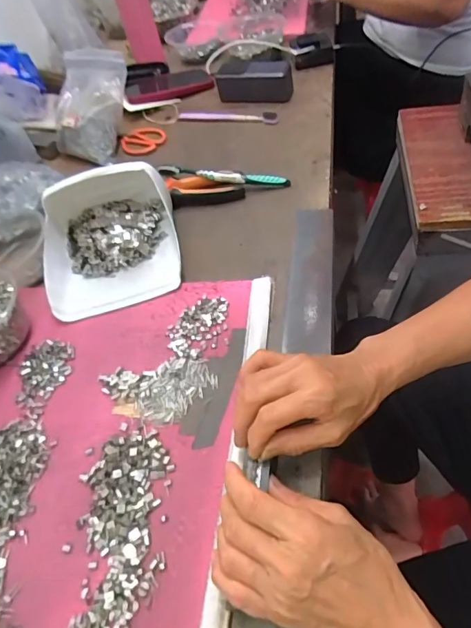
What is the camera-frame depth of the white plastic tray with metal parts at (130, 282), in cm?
51.2
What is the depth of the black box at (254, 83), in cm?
78.3
